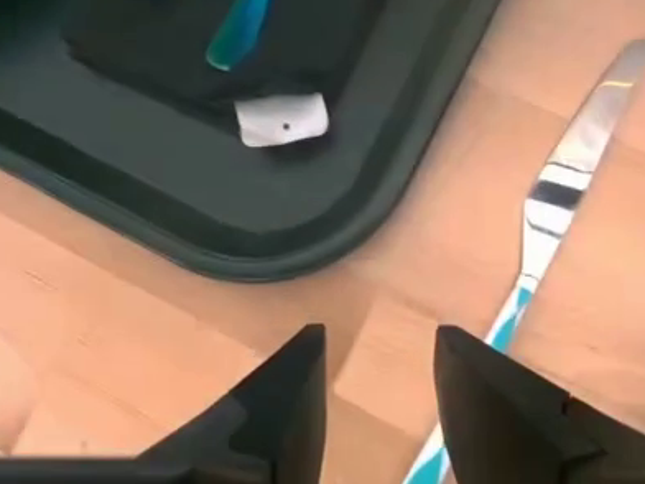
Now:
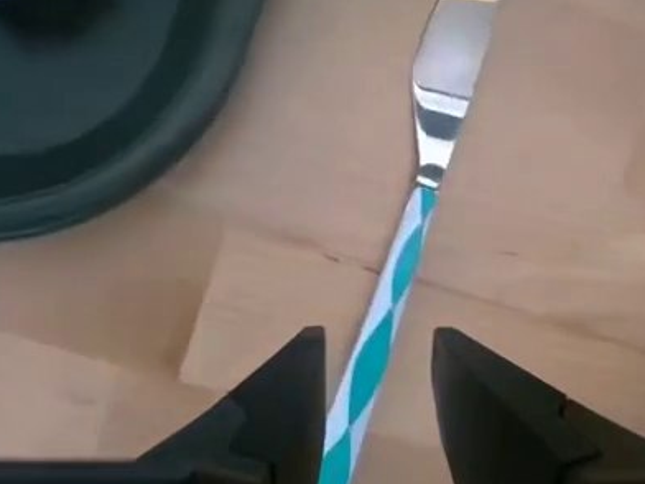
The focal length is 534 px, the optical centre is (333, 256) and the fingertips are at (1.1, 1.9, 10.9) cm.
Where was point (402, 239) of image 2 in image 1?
[501, 321]
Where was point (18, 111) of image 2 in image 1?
[266, 205]
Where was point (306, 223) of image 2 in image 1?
[435, 299]
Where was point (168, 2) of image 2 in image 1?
[364, 147]
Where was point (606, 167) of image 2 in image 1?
out of view
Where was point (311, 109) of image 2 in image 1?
[449, 226]
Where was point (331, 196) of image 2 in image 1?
[454, 284]
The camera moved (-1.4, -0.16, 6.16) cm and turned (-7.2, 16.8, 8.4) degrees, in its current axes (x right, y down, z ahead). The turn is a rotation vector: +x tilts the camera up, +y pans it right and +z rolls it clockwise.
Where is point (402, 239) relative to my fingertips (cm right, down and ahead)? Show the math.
In image 1: (501, 321)
Lens distortion: small
Corrected for the turn = (501, 321) rotated by (7.2, -16.8, -8.4) degrees = (342, 239)
Parallax in x = 342 - 402 = -60 px
Pixels from centre = 342 - 333 = 9 px
Depth = (focal length × move right - pixels from centre × move ahead) / parallax = (534 × (-1.4) - 9 × 6.16) / (-60) = (-747.6 - 55.44) / (-60) = -803.04 / (-60) = 13.4 cm
Right of the camera = (x - centre x) × depth / focal length = (402 - 333) × 13.4 / 534 = 1.7 cm
Down from the camera = (y - centre y) × depth / focal length = (239 - 256) × 13.4 / 534 = -0.4 cm
From the fingertips = (right, down, depth) - fingertips = (1.7, -0.4, 13.4) - (1.1, 1.9, 10.9) = (0.6, -2.3, 2.5) cm
Between the fingers? no
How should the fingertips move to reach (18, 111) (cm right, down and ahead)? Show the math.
In image 1: (266, 205)
Lens distortion: small
Corrected for the turn = (266, 205) rotated by (7.2, -16.8, -8.4) degrees = (80, 152)
Parallax in x = 80 - 18 = 62 px
Pixels from centre = 80 - 333 = -253 px
Depth = (focal length × move right - pixels from centre × move ahead) / parallax = (534 × (-1.4) - (-253) × 6.16) / 62 = (-747.6 - (-1558.48)) / 62 = 810.88 / 62 = 13.1 cm
Right of the camera = (x - centre x) × depth / focal length = (18 - 333) × 13.1 / 534 = -7.7 cm
Down from the camera = (y - centre y) × depth / focal length = (111 - 256) × 13.1 / 534 = -3.6 cm
From the fingertips = (right, down, depth) - fingertips = (-7.7, -3.6, 13.1) - (1.1, 1.9, 10.9) = (-8.8, -5.5, 2.2) cm
Between the fingers? no
